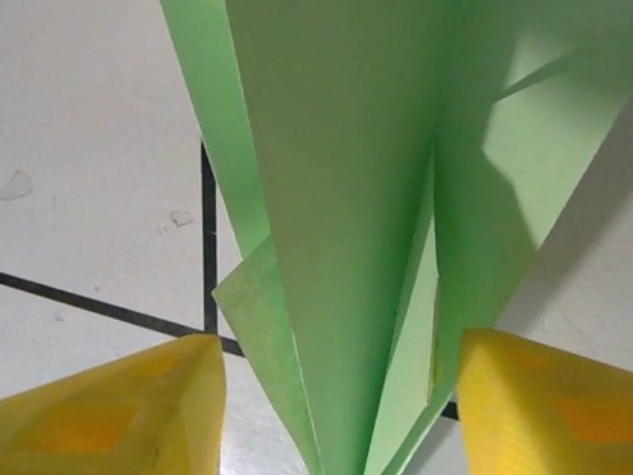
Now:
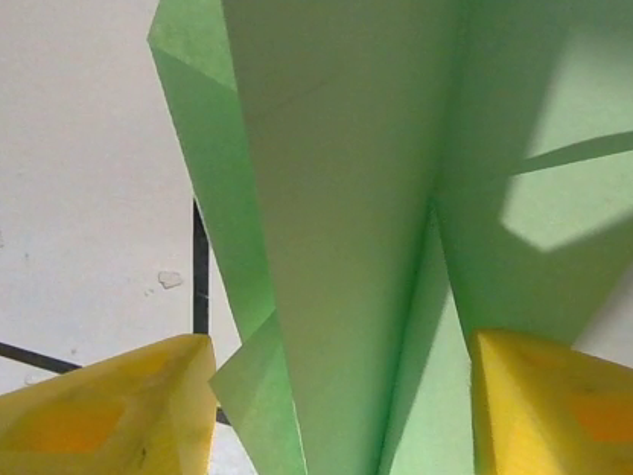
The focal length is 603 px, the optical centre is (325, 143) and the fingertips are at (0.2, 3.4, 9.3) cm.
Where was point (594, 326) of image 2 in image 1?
[573, 254]
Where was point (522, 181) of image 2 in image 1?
[501, 107]
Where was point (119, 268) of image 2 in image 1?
[136, 209]
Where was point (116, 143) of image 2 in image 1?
[131, 91]
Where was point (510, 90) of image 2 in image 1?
[492, 21]
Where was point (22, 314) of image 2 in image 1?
[50, 254]
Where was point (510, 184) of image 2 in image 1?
[492, 112]
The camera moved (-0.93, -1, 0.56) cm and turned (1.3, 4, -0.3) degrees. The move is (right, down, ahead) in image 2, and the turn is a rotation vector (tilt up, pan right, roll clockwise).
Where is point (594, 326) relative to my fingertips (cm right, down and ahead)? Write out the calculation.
In image 1: (573, 254)
Lens distortion: small
Corrected for the turn = (573, 254) rotated by (-1.3, -4, 0.3) degrees = (525, 266)
Disparity in x = 525 - 594 = -69 px
Pixels from centre = 525 - 325 = 200 px
Depth = (focal length × move right - pixels from centre × move ahead) / disparity = (603 × (-0.93) - 200 × 0.56) / (-69) = (-560.79 - 112) / (-69) = -672.79 / (-69) = 9.8 cm
Right of the camera = (x - centre x) × depth / focal length = (594 - 325) × 9.8 / 603 = 4.4 cm
Down from the camera = (y - centre y) × depth / focal length = (326 - 143) × 9.8 / 603 = 3.0 cm
Offset = (right, down, depth) - fingertips = (4.4, 3.0, 9.8) - (0.2, 3.4, 9.3) = (4.2, -0.4, 0.5) cm
Would the fingertips close on that exact spot? maybe
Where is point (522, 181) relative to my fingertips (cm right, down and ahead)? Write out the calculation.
In image 1: (501, 107)
Lens distortion: small
Corrected for the turn = (501, 107) rotated by (-1.3, -4, 0.3) degrees = (456, 122)
Disparity in x = 456 - 522 = -66 px
Pixels from centre = 456 - 325 = 131 px
Depth = (focal length × move right - pixels from centre × move ahead) / disparity = (603 × (-0.93) - 131 × 0.56) / (-66) = (-560.79 - 73.36) / (-66) = -634.15 / (-66) = 9.6 cm
Right of the camera = (x - centre x) × depth / focal length = (522 - 325) × 9.6 / 603 = 3.1 cm
Down from the camera = (y - centre y) × depth / focal length = (181 - 143) × 9.6 / 603 = 0.6 cm
Offset = (right, down, depth) - fingertips = (3.1, 0.6, 9.6) - (0.2, 3.4, 9.3) = (2.9, -2.8, 0.3) cm
Would the fingertips close on that exact spot? no
